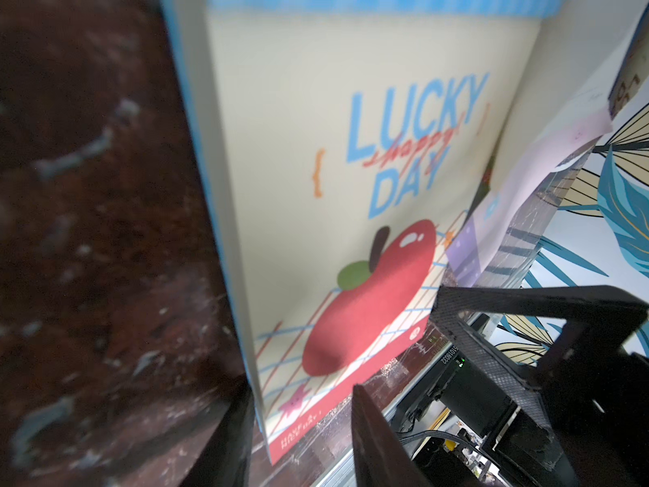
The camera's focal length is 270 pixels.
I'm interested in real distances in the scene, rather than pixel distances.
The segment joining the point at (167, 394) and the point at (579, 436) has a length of 17 cm.
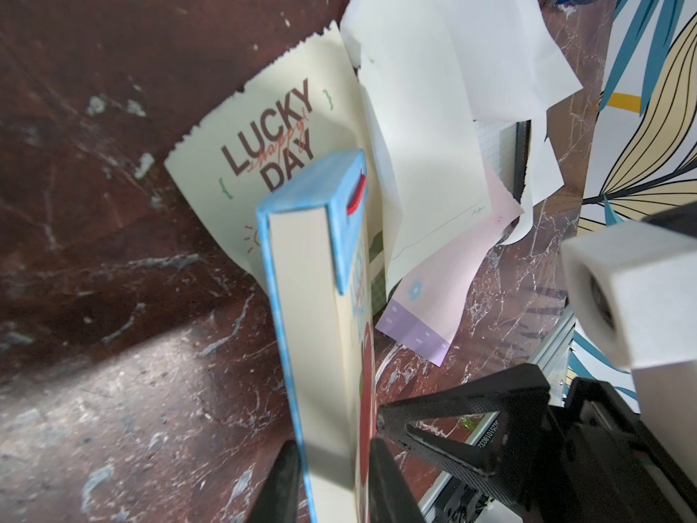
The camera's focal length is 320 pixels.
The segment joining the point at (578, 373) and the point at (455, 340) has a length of 49 cm.
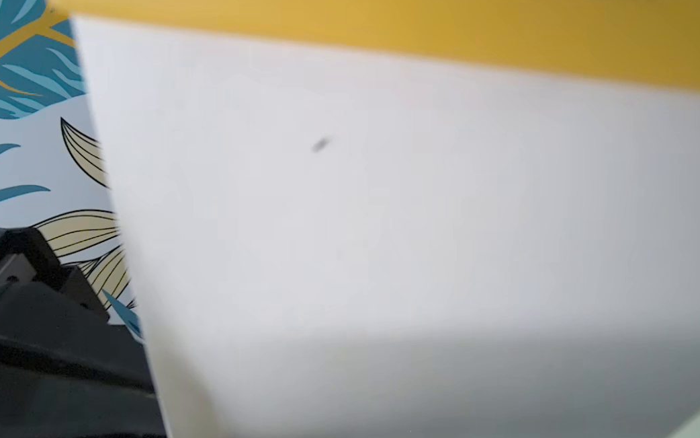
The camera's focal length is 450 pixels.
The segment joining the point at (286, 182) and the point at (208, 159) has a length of 1 cm.
